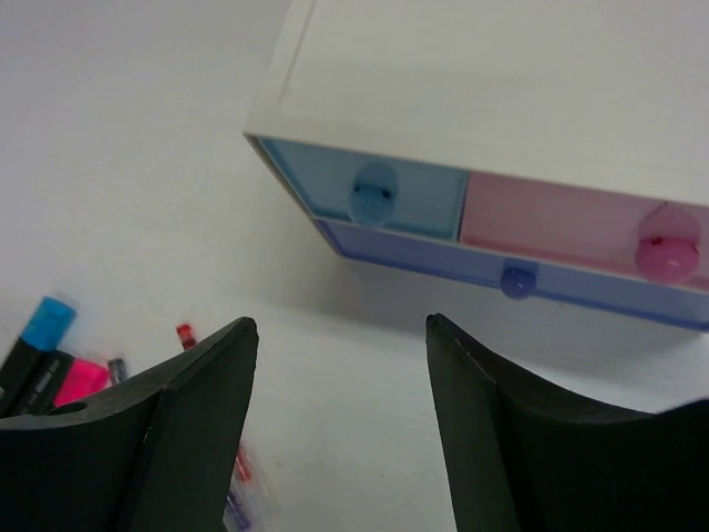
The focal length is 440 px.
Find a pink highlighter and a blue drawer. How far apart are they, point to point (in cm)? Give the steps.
Pink highlighter: pixel (86, 377), depth ≈ 29.5 cm
Blue drawer: pixel (372, 191), depth ≈ 17.0 cm
Difference across the image ≈ 21.6 cm
Depth difference = 29.5 - 17.0 = 12.5 cm
Straight-line distance = √(difference across the image² + depth difference²) = √(21.6² + 12.5²) = 25.0 cm
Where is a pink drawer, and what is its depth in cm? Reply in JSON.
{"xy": [582, 227], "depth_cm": 15.4}
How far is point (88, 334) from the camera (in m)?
0.318
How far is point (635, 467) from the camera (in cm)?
4.4
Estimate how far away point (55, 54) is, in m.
0.400
